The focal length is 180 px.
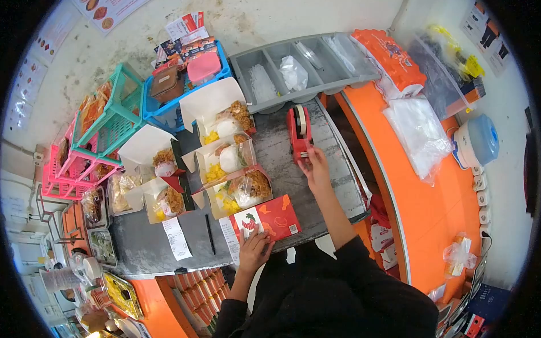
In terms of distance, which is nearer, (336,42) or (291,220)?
(291,220)

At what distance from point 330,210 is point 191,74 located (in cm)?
52.3

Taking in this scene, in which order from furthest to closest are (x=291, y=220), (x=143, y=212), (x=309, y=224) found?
1. (x=143, y=212)
2. (x=309, y=224)
3. (x=291, y=220)

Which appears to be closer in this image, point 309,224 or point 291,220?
point 291,220

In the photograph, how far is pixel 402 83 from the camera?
43.7 centimetres

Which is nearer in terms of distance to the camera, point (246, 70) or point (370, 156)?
point (370, 156)

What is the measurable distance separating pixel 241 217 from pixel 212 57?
470mm

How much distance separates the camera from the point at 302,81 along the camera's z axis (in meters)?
0.579

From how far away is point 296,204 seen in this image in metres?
0.526

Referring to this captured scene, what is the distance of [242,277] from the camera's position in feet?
1.236

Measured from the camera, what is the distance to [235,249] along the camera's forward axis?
20.04 inches

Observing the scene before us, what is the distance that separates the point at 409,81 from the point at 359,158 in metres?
0.654

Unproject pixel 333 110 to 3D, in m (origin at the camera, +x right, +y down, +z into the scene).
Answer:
(0.409, -0.382, 1.048)

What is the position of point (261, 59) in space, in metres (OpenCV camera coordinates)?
(-0.036, -0.439, 0.607)

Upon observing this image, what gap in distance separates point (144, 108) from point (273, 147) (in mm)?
454

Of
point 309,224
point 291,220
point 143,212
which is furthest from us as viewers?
point 143,212

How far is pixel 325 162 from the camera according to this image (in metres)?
0.440

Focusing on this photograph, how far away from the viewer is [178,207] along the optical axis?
507mm

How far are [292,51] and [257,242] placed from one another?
2.259 feet

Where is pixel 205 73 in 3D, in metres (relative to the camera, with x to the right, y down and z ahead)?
(-0.179, -0.268, 0.411)

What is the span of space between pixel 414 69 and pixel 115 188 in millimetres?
1354

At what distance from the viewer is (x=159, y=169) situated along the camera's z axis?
53.6cm

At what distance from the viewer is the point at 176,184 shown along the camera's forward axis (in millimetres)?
467
